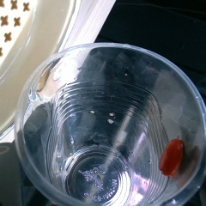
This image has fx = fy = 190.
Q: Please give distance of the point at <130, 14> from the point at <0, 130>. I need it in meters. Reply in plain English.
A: roughly 1.77 meters
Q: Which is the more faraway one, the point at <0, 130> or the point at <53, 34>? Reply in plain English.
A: The point at <53, 34> is more distant.
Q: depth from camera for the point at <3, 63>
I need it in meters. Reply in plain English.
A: Roughly 0.13 meters.
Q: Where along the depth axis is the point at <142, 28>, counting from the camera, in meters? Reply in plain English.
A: Maybe 1.65 meters.
